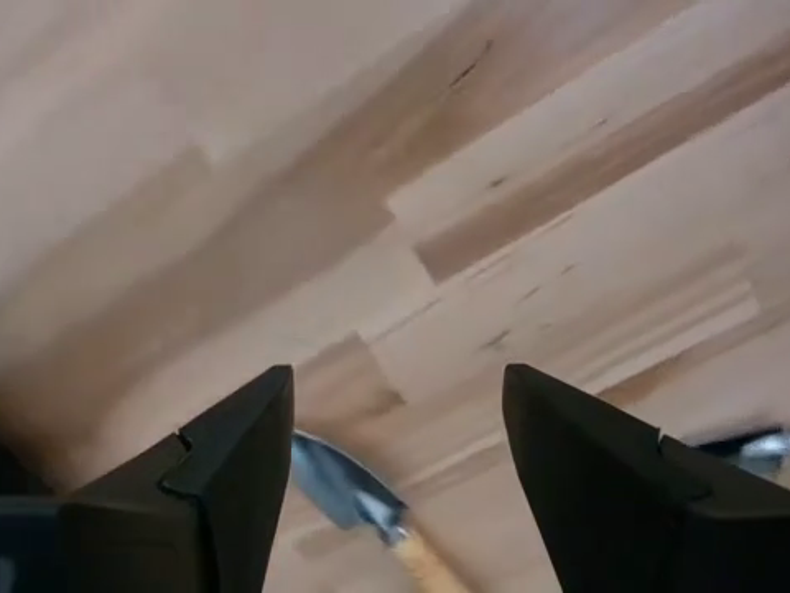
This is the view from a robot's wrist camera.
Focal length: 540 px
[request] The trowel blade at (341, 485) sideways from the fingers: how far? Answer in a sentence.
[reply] The sideways correction needed to align the end effector with the trowel blade at (341, 485) is 0.5 inches left.
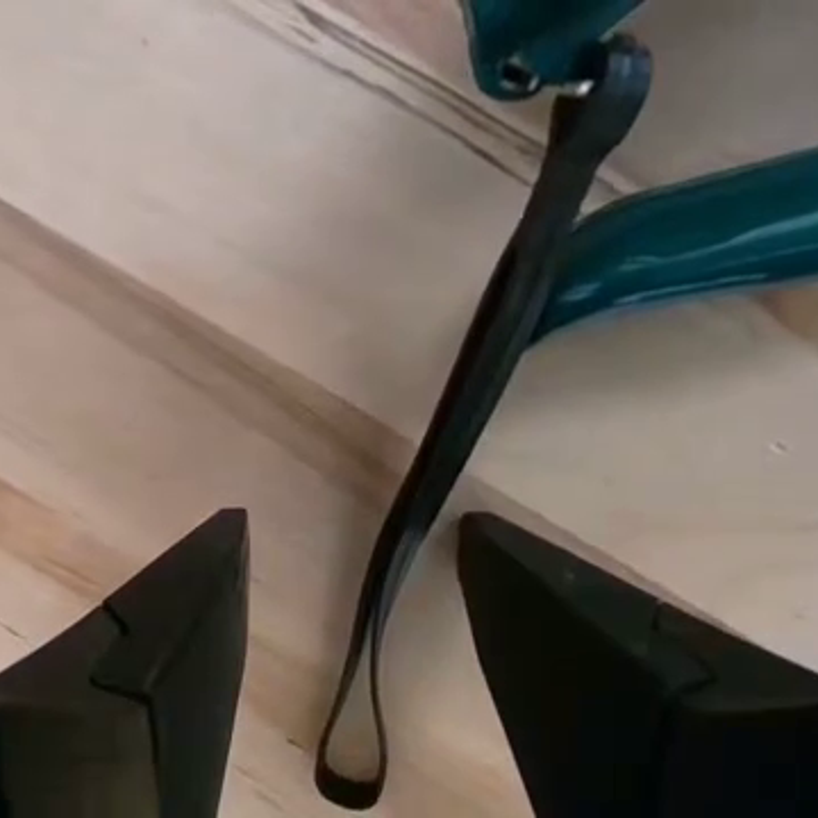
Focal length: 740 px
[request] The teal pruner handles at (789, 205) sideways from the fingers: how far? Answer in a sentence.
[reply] The sideways correction needed to align the end effector with the teal pruner handles at (789, 205) is 1.6 inches right.
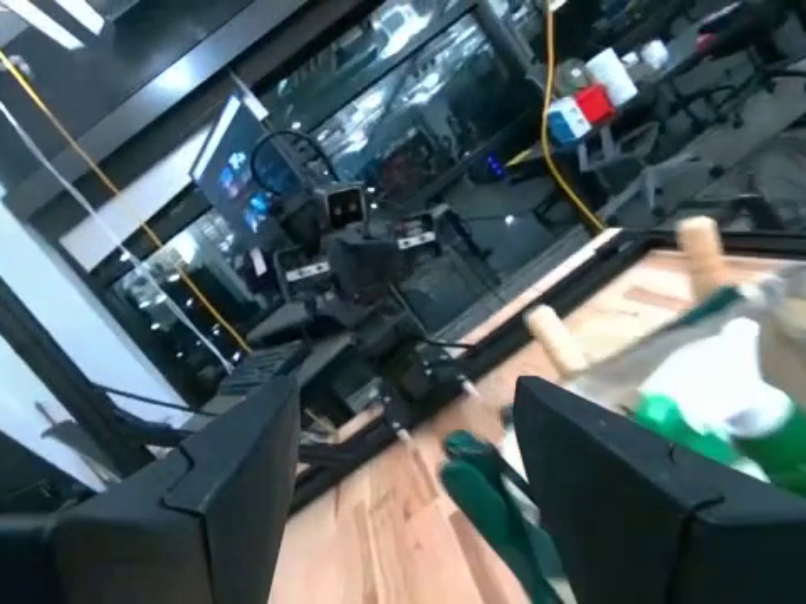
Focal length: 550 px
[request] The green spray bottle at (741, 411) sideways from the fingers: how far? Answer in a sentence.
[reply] The sideways correction needed to align the end effector with the green spray bottle at (741, 411) is 5.4 inches right.
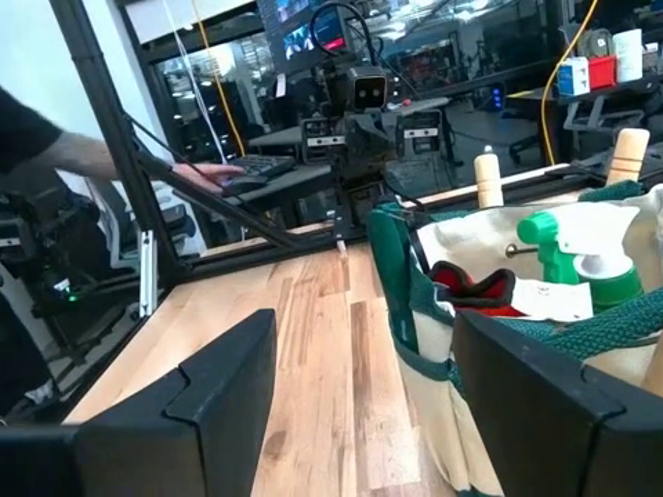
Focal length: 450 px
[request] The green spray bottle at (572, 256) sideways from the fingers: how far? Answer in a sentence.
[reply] The sideways correction needed to align the end effector with the green spray bottle at (572, 256) is 4.4 inches right.
